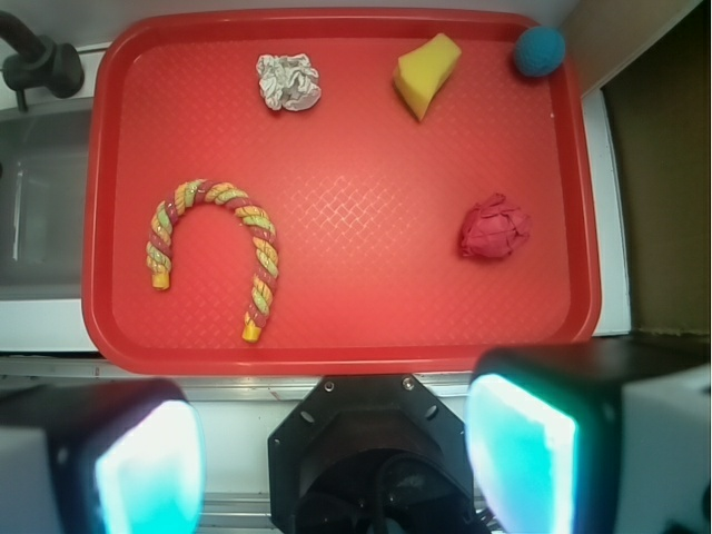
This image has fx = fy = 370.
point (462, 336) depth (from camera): 292 millimeters.
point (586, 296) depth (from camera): 285 millimeters.
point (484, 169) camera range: 303 millimeters.
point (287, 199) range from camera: 298 millimeters.
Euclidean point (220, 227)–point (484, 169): 223 millimeters.
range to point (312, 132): 304 millimeters.
